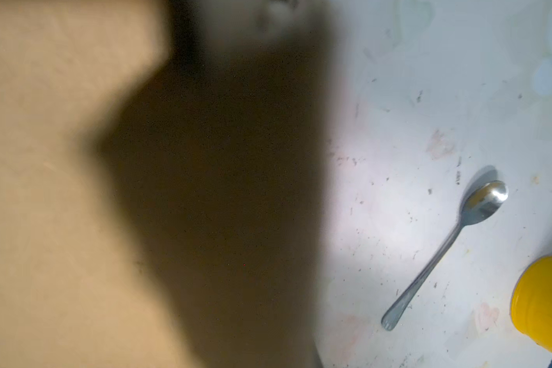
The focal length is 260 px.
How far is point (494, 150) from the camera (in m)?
0.251
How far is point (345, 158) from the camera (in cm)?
20.8
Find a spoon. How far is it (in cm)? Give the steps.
Location: (489, 197)
Endpoints: (382, 316), (501, 181)
Size in the image = √((501 − 382)² + (316 − 181)²) = 180 px
Actual size ≈ 15.8 cm
Distance = focal length × actual size / size in the image = 260 × 15.8 / 180 = 22.8 cm
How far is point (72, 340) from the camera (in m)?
0.171
